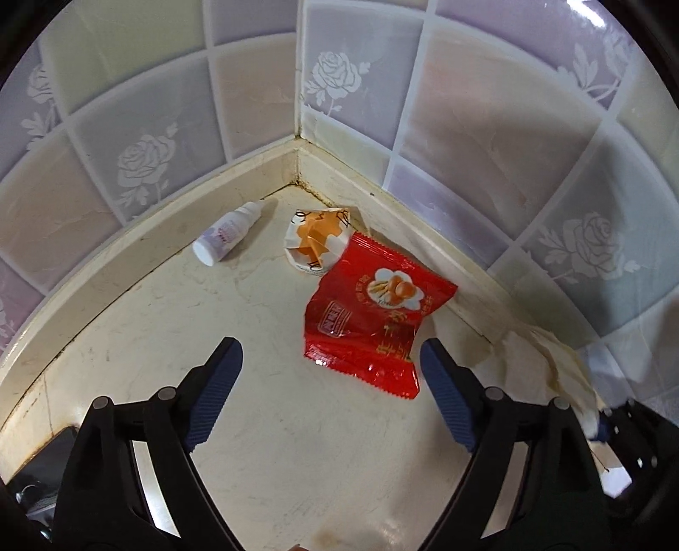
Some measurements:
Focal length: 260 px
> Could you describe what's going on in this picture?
A gripper with two open fingers is held over a counter in a corner between tiled walls. A shiny snack packet, a crumpled wrapper and a small bottle lie near the corner. Some of the wall tiles are decorated with roses.
> How far off is the spot at (263,459) from whoever took this picture? Reply in plain English.
Its depth is about 13 cm.
> The small white bottle at pixel (227,235) is how far from the camera? Reply in plain English.
It's roughly 17 cm from the lens.
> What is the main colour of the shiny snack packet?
The snack packet is mainly red.
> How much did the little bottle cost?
I can't tell the bottle's price from the photo.
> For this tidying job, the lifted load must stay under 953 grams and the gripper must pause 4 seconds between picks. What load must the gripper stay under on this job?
The lifted load must stay under 953 grams.
> Say the depth of the point at pixel (149,339). Reply in plain English.
15 cm, roughly.
